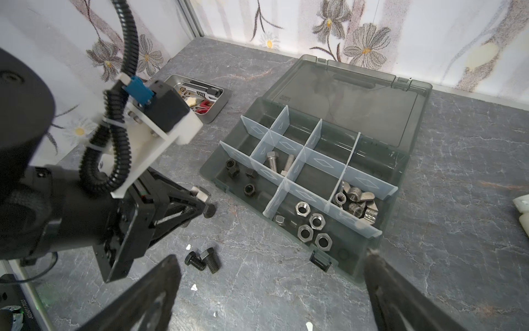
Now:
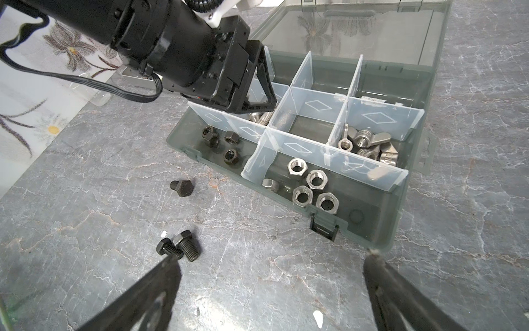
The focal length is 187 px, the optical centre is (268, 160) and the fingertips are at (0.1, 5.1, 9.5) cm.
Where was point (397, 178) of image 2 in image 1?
[375, 233]
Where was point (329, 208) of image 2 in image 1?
[325, 246]
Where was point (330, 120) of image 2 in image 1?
[331, 173]
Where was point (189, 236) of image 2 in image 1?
[212, 252]
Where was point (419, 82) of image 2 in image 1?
[399, 157]
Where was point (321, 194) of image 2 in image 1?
[320, 234]
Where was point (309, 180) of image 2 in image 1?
[311, 220]
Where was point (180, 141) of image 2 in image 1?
[209, 171]
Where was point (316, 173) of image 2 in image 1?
[317, 216]
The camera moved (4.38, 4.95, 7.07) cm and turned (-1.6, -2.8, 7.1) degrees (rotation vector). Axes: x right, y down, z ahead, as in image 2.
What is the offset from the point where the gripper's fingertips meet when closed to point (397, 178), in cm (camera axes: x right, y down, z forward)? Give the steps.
In image 1: (375, 233)
Lens distortion: small, but non-square pixels can throw off triangulation
Depth by eye ~ 17.4 cm
Right of the camera ~ 12.0 cm
Down from the camera ~ 1.5 cm
From the fingertips = (right, down, depth) - fingertips = (12.0, 1.5, 17.4) - (0.1, 5.1, 9.5) = (11.9, -3.6, 7.9) cm
Between the fingers? no
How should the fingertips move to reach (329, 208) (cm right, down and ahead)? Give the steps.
In image 1: (325, 246)
Lens distortion: small, but non-square pixels can throw off triangulation
Depth by eye ~ 21.4 cm
Right of the camera ~ 7.0 cm
Down from the camera ~ 5.1 cm
From the fingertips = (right, down, depth) - fingertips = (7.0, 5.1, 21.4) - (0.1, 5.1, 9.5) = (6.9, 0.0, 11.9) cm
Between the fingers? no
